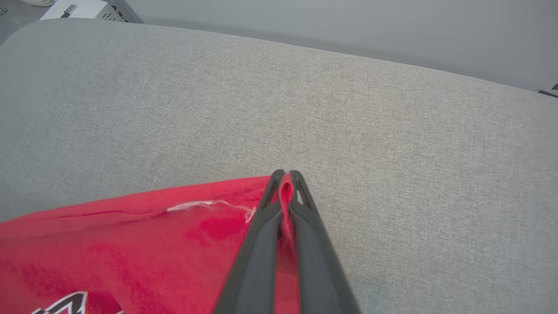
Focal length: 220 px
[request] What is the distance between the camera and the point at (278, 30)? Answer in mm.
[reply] 507 millimeters
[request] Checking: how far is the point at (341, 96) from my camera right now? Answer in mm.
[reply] 256 millimeters
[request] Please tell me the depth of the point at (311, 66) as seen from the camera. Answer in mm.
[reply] 277 millimeters
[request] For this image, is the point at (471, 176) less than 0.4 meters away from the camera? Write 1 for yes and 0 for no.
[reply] 1
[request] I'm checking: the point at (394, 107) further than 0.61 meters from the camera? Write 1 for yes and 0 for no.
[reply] 0
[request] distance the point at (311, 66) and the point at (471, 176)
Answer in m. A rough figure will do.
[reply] 0.22 meters
